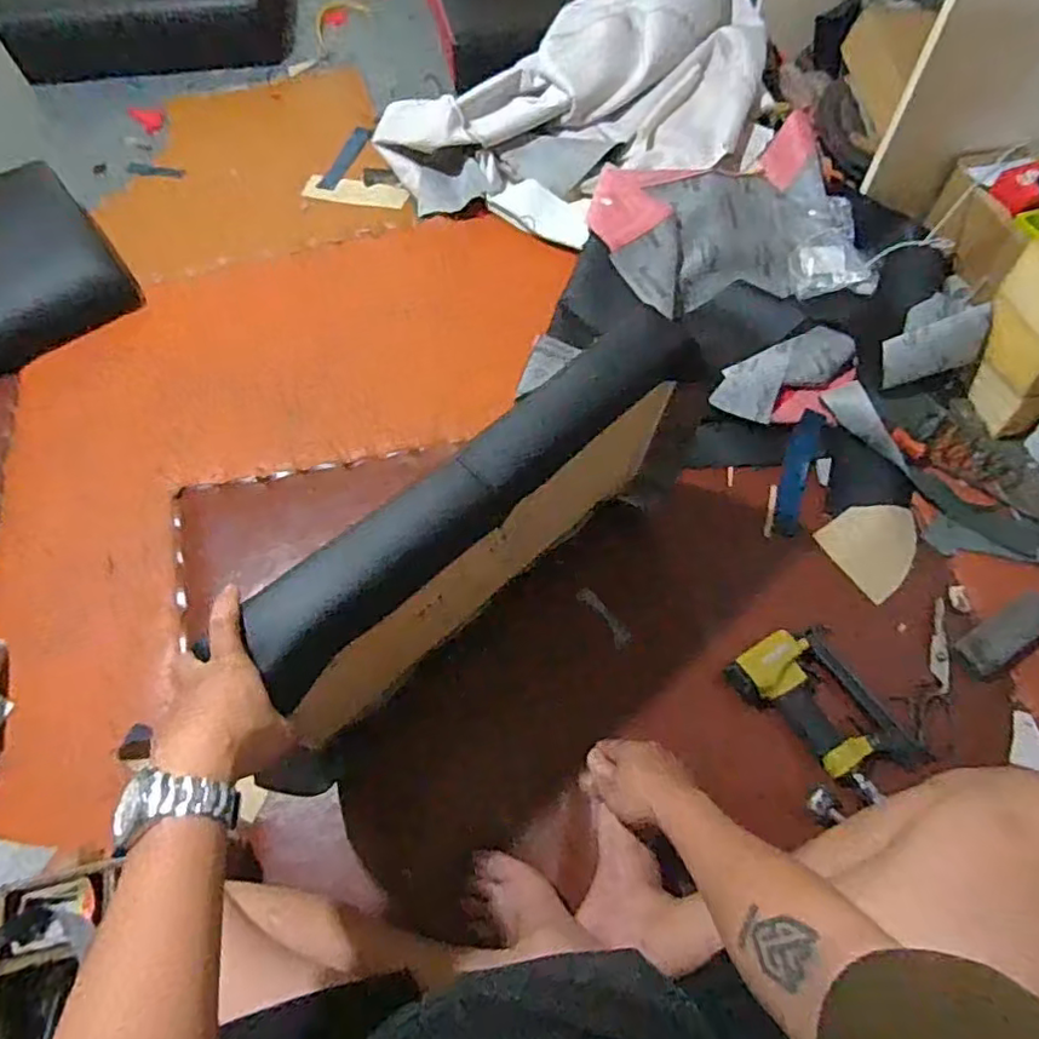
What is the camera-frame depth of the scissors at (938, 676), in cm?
83.9
